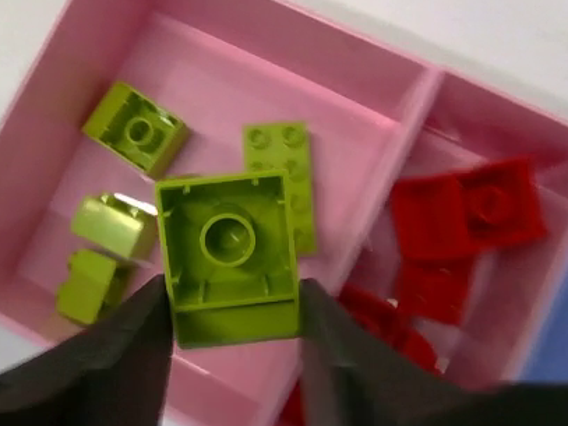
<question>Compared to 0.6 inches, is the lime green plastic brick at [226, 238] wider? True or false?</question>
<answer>true</answer>
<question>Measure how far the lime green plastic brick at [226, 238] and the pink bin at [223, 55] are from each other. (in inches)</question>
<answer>7.1</answer>
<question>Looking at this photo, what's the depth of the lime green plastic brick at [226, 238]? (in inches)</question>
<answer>5.3</answer>
